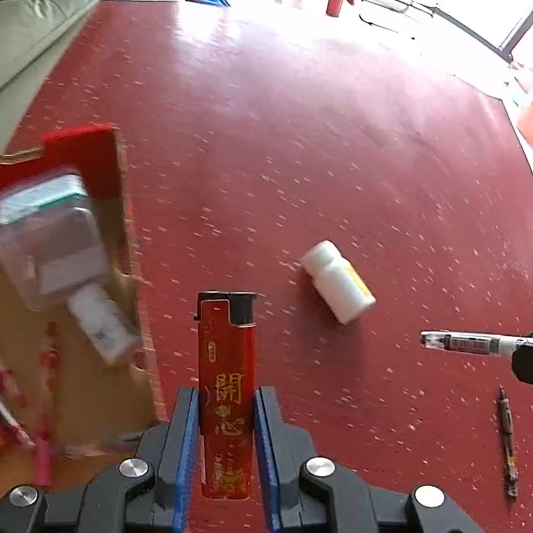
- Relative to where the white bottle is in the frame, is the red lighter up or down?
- Down.
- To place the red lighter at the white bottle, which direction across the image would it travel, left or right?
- Right.
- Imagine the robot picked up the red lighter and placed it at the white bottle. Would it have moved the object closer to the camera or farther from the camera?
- Farther.
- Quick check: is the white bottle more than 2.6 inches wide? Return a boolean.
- False
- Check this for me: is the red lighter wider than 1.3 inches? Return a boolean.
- False
